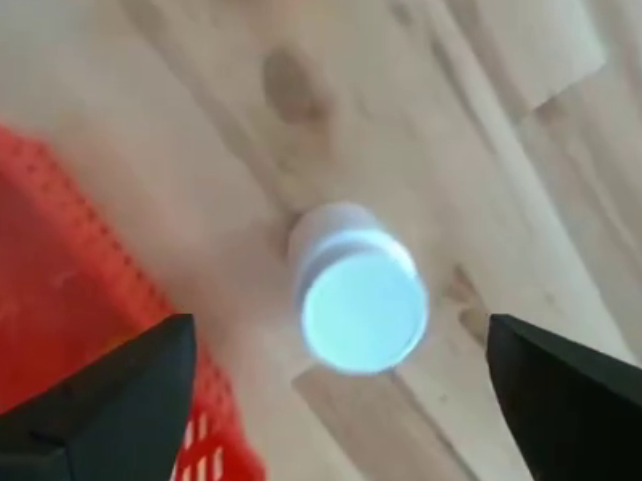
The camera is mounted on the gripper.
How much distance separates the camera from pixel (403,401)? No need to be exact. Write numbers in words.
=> twenty-three centimetres
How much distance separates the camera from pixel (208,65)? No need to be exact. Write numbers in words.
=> nineteen centimetres
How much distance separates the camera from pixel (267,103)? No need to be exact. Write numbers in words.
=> twenty centimetres
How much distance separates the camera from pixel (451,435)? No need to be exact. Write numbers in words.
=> twenty-four centimetres
